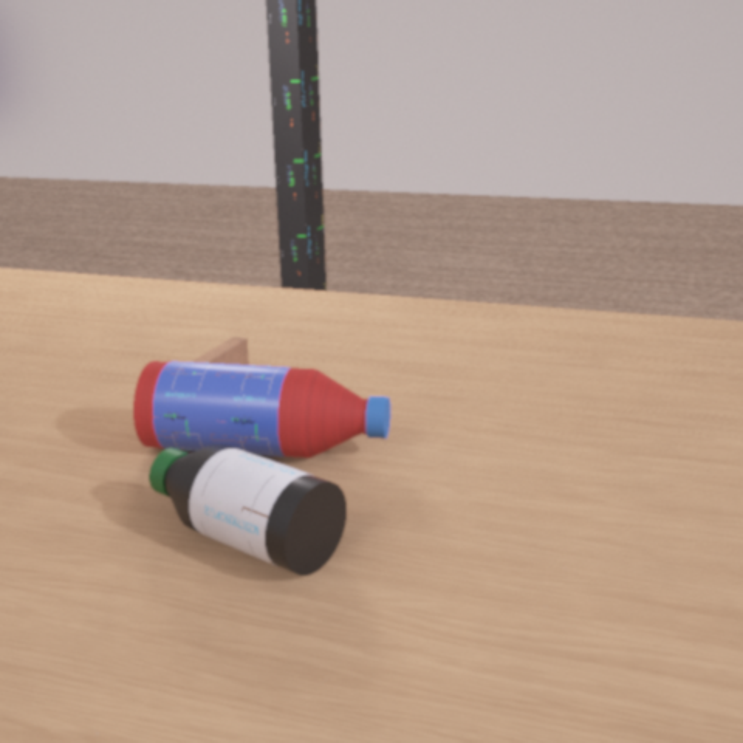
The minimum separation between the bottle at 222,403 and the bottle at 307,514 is 4.6 centimeters.
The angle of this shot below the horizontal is 21°.
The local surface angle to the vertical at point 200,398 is 35°.
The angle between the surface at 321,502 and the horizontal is 90°.
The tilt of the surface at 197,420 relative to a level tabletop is 83°.
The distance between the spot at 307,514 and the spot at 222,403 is 15.7 centimeters.
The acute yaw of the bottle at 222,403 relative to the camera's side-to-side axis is 10°.
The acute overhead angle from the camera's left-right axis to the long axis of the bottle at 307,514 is 36°.
